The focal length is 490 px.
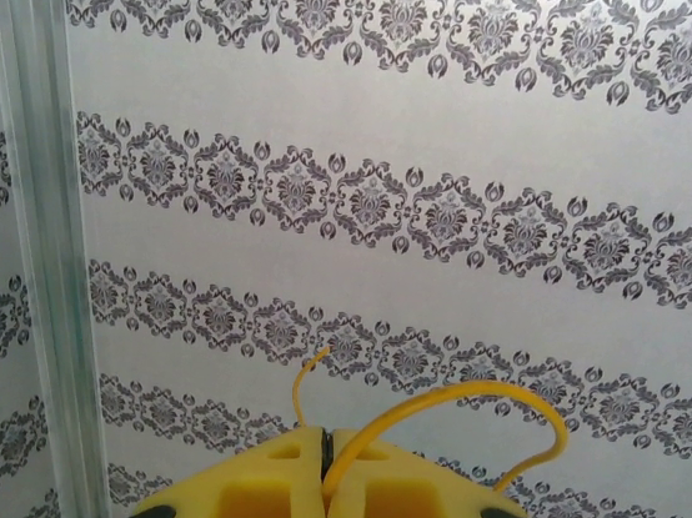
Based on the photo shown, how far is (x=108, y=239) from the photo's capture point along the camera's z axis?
1.442 feet

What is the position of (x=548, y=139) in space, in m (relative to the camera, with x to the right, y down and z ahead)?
(0.141, -0.083, 0.351)

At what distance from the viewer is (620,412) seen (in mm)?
421

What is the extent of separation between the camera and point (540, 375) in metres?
0.420

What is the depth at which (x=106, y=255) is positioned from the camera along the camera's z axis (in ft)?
1.464

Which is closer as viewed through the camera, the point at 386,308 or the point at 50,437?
the point at 386,308

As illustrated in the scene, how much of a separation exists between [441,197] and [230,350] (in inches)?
9.55

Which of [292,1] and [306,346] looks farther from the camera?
[306,346]

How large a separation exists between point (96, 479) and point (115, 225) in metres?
0.329

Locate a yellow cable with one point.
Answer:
(459, 391)

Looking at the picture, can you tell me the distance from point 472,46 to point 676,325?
26.2cm

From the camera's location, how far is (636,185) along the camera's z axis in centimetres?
35.3

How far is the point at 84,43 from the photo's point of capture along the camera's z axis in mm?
374

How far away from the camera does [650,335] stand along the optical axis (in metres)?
0.392

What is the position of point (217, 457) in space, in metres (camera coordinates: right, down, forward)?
(-0.140, 0.217, 0.521)

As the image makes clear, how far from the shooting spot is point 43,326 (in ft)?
1.452

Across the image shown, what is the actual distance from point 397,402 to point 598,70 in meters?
0.308

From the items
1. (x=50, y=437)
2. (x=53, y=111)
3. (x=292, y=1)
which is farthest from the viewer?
(x=50, y=437)
